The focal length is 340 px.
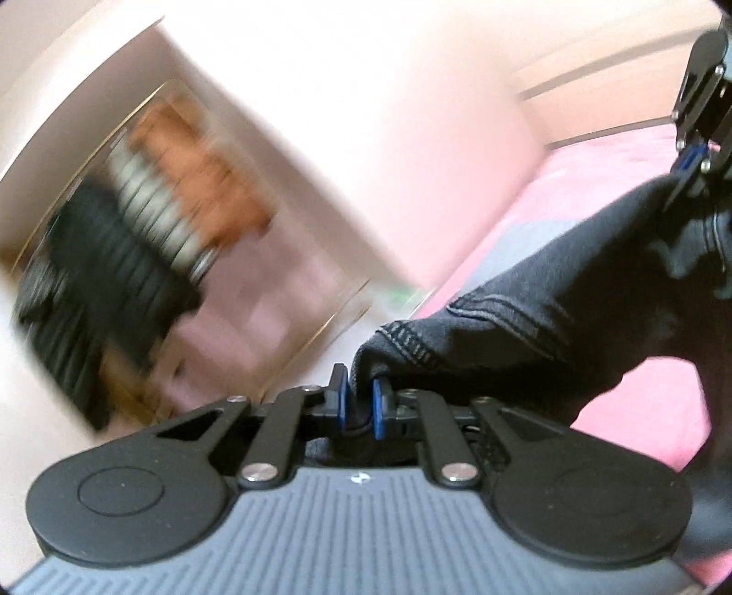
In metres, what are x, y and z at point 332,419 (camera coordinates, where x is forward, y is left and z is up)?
(0.101, 0.010, -0.036)

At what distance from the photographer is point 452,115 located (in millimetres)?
1302

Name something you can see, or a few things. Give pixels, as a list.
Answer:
- dark grey garment (549, 298)

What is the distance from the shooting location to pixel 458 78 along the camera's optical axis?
127.7 centimetres

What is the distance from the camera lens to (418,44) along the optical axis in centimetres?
119.3

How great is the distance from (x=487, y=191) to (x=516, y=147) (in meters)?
0.324

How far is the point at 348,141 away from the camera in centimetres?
120.2

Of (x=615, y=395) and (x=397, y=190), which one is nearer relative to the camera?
(x=615, y=395)

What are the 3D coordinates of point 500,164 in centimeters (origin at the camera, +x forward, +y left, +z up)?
(141.3, -62.8, 64.8)

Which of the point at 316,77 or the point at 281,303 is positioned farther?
the point at 281,303

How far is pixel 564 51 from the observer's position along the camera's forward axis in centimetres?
108.6

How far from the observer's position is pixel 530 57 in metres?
1.276

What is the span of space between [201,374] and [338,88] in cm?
142.6

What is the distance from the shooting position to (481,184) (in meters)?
1.397

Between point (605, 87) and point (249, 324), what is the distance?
211.9 centimetres

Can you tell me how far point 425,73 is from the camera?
122.9cm

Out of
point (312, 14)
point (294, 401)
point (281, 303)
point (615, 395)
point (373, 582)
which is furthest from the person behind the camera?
point (281, 303)

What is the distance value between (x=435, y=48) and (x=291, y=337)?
5.180 feet
